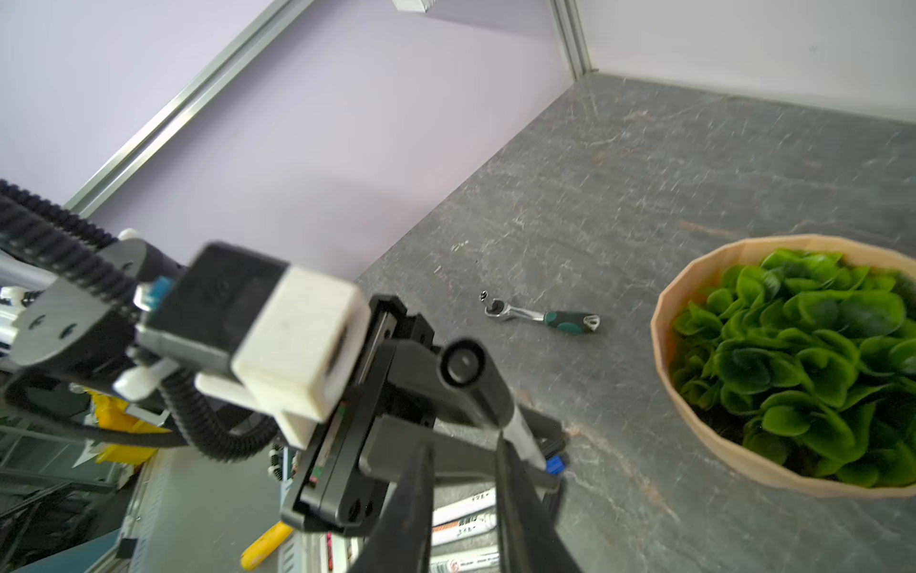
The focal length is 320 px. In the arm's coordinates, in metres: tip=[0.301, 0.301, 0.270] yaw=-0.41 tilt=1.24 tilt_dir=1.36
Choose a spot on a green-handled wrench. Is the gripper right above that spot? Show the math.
Green-handled wrench: at (543, 315)
Spot straight below the gripper: (619, 534)
Offset right in the image ≈ -0.024 m
Offset up in the image ≈ 0.204 m
Image right, in the arm's axes = (cos(yaw), sin(yaw)) = (cos(-0.41), sin(-0.41)) = (0.917, -0.399)
Image up, in the arm's axes = (-sin(yaw), cos(yaw)) = (0.399, 0.917)
Move = offset right × image right + offset up × image up = -0.024 × (0.917, -0.399) + 0.204 × (0.399, 0.917) = (0.059, 0.197) m
Target = tip + move = (0.301, 0.301) + (0.059, 0.197) = (0.360, 0.498) m
Length of the move = √(0.059² + 0.197²) = 0.206 m
Lined up (within 0.02 m)? 0.206 ≥ 0.02, so no
